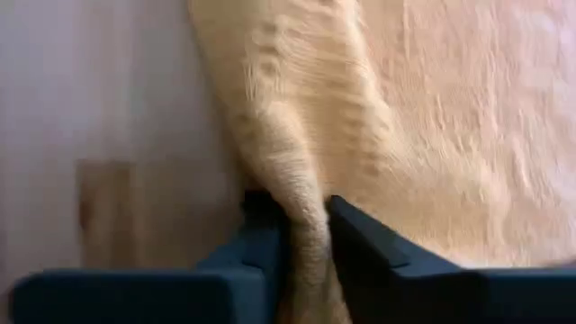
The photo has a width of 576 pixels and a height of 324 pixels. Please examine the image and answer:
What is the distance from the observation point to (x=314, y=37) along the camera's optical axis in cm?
10.7

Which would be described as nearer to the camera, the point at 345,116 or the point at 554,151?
the point at 345,116

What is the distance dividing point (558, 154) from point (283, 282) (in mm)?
173

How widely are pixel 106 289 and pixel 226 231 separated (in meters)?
0.062

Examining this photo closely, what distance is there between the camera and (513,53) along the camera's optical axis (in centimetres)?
15.1

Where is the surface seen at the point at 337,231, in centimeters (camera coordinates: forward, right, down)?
(8.6, 1.4, 2.0)

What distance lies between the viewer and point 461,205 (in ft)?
0.424

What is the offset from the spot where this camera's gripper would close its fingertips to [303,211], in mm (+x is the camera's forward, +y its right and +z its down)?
(-21, -6, -4)

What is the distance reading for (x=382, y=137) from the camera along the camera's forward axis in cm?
11.1

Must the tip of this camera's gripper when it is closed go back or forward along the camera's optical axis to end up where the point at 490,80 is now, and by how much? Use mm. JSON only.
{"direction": "forward", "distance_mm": 35}

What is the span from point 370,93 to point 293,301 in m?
0.080

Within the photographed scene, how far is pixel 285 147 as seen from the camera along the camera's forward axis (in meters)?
0.095

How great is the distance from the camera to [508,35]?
0.490ft

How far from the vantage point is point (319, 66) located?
10.7cm

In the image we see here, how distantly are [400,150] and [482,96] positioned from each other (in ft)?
0.207

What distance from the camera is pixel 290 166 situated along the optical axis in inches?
3.63

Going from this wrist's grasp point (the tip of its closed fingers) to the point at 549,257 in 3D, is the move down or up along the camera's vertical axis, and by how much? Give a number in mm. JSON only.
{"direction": "down", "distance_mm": 31}

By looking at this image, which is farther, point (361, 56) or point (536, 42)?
point (536, 42)

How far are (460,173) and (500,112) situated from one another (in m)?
0.046

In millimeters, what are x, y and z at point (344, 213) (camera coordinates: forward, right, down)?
(87, 17, 15)

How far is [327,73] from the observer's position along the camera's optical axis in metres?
0.108

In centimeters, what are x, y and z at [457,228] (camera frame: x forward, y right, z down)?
(12.9, 7.6, 2.9)

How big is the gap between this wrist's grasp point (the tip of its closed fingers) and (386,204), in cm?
2.8
